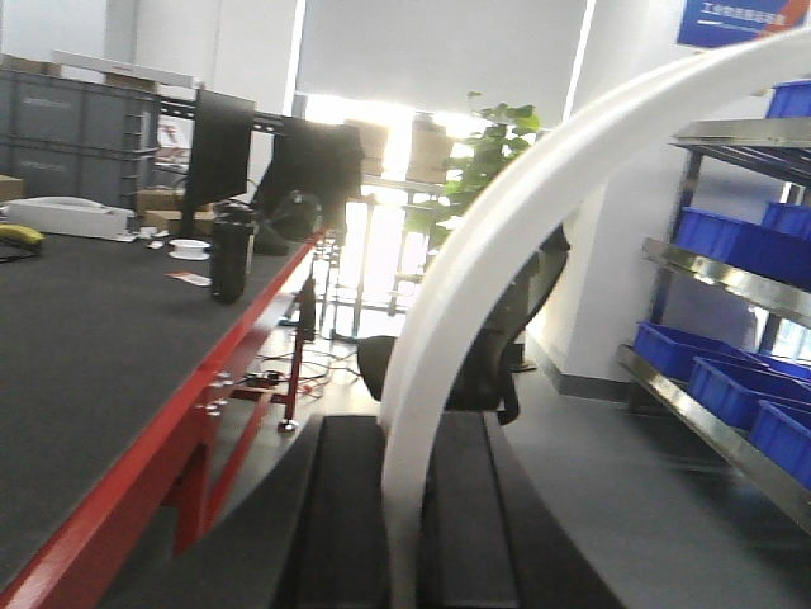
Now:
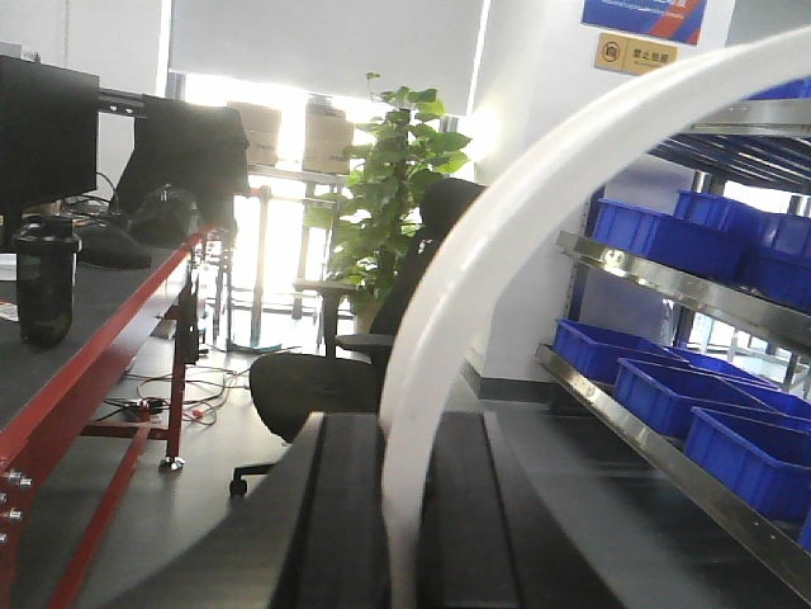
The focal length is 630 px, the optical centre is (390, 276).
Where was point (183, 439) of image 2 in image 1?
[296, 406]
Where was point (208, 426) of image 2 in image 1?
[316, 399]
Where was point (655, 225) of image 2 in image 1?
[735, 232]
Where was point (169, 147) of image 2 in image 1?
[298, 159]
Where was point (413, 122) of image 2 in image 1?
[510, 136]
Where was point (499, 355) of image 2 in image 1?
[581, 354]
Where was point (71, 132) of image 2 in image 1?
[232, 147]
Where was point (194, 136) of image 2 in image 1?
[318, 150]
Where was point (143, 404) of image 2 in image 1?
[264, 376]
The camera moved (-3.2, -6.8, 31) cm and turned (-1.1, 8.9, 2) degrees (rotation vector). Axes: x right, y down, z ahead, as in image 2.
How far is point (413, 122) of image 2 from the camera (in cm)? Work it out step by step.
Same point in image 1: (510, 136)
Lens distortion: small
With the camera's turn undone = (510, 136) rotated by (1.1, -8.9, -2) degrees = (406, 123)
Parallax in x = 406 - 413 = -7 px, too small to triangulate
Depth by eye ≈ 310.8 cm
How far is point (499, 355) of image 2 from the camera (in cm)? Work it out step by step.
Same point in image 1: (581, 354)
Lens distortion: small
With the camera's turn undone = (581, 354) rotated by (1.1, -8.9, -2) degrees = (480, 334)
Parallax in y = 334 - 355 = -21 px
Pixels from centre = 334 - 276 = 58 px
Depth = (focal length · move down - pixels from centre · move ahead) / parallax = (630 · (-6.8) - 58 · 31) / (-21) = (-4284 - 1798) / (-21) = -6082 / (-21) = 289.6 cm
